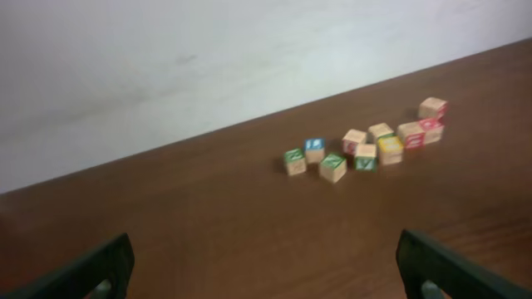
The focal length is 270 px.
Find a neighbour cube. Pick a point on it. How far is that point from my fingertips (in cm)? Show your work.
Where the fingertips would meet: at (263, 245), depth ~ 9.5 cm
Neighbour cube: at (333, 165), depth ~ 41.8 cm
Forward = object depth - fingertip depth = 41.8 - 9.5 = 32.3 cm
Right of the fingertips ~ 10.5 cm
Down from the fingertips ~ -1.0 cm
Distance = sqrt(forward**2 + right**2 + down**2) = sqrt(32.3**2 + 10.5**2 + (-1.0)**2) = 34.0 cm
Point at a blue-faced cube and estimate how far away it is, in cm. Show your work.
Pixel: (314, 144)
Opposite edges: (314, 139), (314, 162)
Apparent size = 162 - 139 = 23 px
True size ~ 4.0 cm
Distance = focal length * true size / apparent size = 270 * 4.0 / 23 = 47.0 cm
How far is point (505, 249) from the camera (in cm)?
30.5
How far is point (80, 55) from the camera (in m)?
0.46
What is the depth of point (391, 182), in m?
0.41
